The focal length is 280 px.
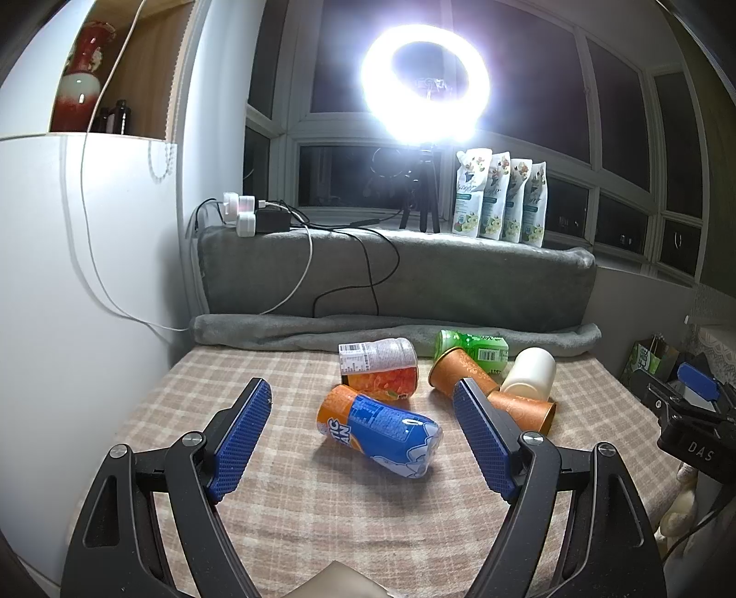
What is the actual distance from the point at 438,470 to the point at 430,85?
2.320 ft

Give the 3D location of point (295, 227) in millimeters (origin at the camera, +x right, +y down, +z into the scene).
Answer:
(-128, -147, 510)

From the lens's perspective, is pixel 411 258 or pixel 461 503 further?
pixel 411 258

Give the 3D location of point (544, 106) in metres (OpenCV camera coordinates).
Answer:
(0.935, -1.029, 0.954)

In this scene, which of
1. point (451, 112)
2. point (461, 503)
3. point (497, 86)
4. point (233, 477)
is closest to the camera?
point (233, 477)

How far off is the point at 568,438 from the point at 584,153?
1564 millimetres

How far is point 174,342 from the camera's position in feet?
1.586

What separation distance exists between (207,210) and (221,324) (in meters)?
0.275

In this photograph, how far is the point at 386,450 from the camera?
0.247 m

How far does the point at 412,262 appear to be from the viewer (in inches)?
19.15

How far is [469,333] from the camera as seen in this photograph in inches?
18.72

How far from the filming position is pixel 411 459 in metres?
0.233

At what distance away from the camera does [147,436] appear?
0.257 meters

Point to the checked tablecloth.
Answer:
[258,373]

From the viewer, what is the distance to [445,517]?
20.8 cm

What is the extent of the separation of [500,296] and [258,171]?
102.8 centimetres

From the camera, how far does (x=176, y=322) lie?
0.492 m

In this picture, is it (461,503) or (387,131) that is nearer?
(461,503)
